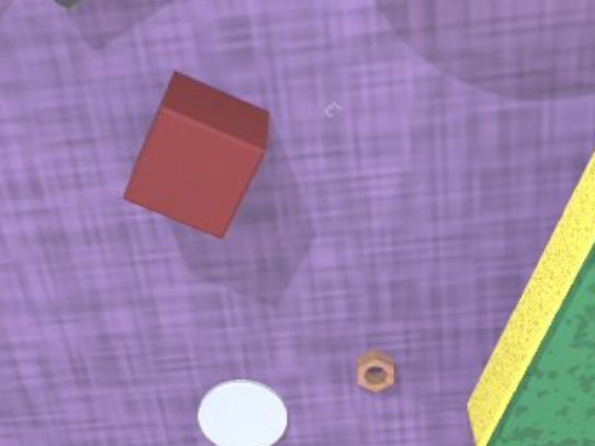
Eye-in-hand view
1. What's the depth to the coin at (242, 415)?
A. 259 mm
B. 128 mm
A.
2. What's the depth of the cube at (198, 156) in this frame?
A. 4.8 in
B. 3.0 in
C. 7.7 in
C.
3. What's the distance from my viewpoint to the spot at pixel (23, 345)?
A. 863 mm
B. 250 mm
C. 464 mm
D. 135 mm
B.
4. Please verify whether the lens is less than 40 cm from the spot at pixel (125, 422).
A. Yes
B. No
A.
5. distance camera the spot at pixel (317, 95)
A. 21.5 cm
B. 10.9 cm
A.
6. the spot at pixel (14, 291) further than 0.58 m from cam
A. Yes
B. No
B.
